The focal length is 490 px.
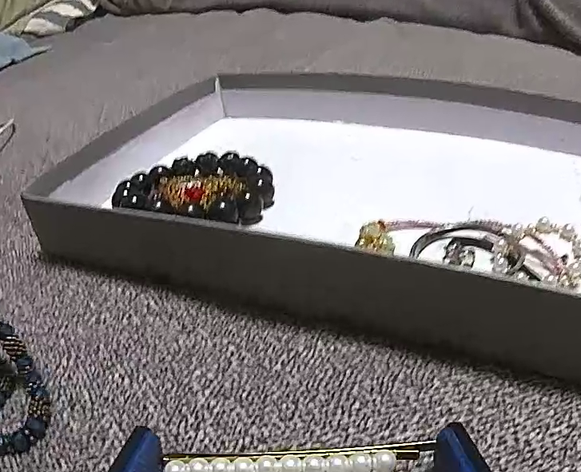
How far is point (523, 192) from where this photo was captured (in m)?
0.242

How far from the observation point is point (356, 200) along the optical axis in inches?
9.73

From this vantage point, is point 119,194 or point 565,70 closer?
point 119,194

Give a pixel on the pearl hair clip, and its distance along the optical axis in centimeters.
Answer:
(280,469), 10.8 centimeters

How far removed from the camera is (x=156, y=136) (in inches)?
12.42

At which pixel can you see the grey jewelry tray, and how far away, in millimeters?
(380, 301), 157 millimeters

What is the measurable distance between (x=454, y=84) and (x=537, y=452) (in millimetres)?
238

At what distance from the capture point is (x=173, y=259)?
192mm

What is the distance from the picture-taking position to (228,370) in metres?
0.158

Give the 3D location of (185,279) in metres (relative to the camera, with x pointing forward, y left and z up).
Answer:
(0.195, 0.043, -0.017)

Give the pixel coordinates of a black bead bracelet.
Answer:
(193, 189)

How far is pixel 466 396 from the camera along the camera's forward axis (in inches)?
5.47

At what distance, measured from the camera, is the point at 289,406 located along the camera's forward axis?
0.143 metres

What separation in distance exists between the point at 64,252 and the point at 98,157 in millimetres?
71

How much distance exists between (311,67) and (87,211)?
0.345m

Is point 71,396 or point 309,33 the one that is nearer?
point 71,396

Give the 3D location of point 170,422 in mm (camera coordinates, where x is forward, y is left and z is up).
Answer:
(141, 37, -57)

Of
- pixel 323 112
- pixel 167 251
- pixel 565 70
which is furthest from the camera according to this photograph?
pixel 565 70

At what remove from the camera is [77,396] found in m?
0.154

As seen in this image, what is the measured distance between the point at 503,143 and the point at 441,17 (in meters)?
0.451
